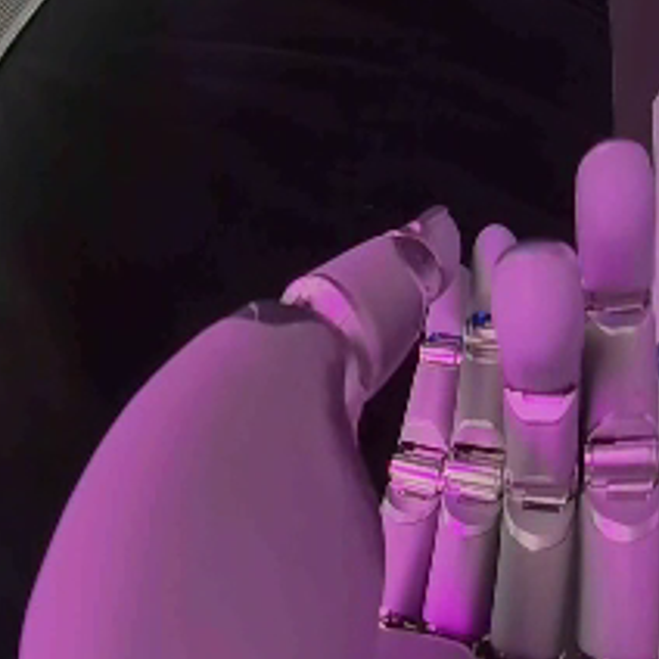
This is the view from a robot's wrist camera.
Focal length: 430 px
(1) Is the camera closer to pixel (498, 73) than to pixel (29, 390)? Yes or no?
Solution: No
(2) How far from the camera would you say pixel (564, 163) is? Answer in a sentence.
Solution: Pixel (564, 163) sits 75.3cm from the camera.
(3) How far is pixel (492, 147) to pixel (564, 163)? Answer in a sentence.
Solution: From pixel (492, 147) to pixel (564, 163) it is 15.2cm.
